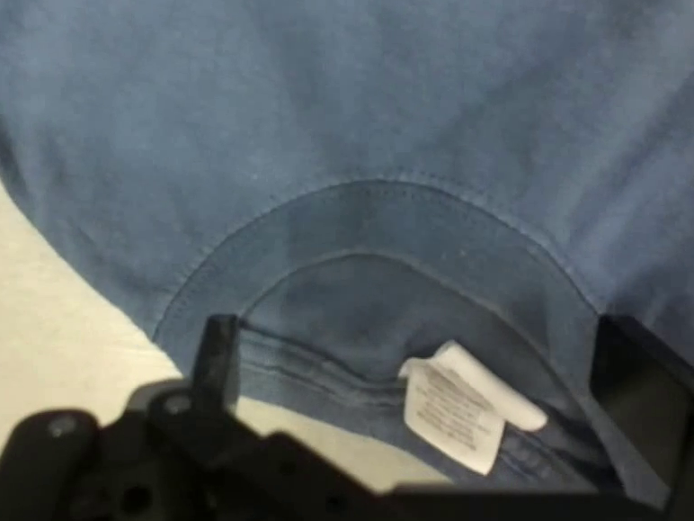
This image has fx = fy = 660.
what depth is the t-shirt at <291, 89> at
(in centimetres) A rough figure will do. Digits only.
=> 17
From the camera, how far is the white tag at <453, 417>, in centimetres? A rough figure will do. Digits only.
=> 18
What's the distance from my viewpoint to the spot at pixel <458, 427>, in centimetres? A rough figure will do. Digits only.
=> 18
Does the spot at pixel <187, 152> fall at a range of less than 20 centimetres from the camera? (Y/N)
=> Y
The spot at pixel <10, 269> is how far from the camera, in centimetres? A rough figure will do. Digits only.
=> 20
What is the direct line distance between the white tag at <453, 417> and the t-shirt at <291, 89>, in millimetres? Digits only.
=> 96
